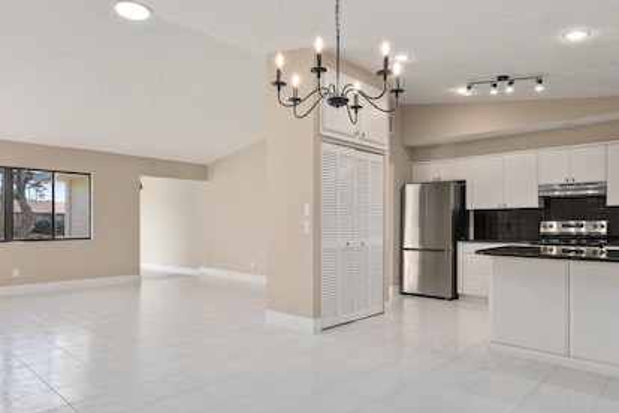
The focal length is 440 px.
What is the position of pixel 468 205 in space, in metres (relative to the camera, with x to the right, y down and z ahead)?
(2.36, -0.01, 6.65)

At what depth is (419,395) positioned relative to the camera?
2.92 metres

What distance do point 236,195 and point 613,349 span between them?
6.76 m

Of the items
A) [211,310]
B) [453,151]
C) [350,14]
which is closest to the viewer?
[350,14]

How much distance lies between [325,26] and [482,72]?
1980 mm

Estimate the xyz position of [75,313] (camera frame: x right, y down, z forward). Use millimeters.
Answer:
(-2917, 1331, 5404)

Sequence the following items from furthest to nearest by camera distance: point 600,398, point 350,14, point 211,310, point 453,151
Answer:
point 453,151 > point 211,310 > point 350,14 > point 600,398

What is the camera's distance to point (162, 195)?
35.3 ft

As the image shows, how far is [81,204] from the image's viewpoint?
7698 millimetres

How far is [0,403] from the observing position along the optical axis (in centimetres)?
276

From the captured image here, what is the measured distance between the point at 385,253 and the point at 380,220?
1.42ft

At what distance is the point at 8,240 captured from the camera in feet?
22.1

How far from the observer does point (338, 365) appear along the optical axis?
3497 mm

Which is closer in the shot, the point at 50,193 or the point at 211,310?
the point at 211,310

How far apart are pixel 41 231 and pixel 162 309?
3.00 m

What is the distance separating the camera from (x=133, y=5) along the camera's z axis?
3688 millimetres

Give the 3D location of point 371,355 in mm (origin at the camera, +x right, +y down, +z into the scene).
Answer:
(525, 1274, 3776)

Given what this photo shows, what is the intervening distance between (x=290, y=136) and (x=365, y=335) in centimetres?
219

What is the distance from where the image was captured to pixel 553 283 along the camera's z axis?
3.66 m

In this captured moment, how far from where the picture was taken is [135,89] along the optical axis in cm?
559

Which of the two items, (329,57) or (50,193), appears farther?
(50,193)

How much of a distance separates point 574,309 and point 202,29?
3997 mm

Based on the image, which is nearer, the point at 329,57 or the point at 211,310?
the point at 329,57
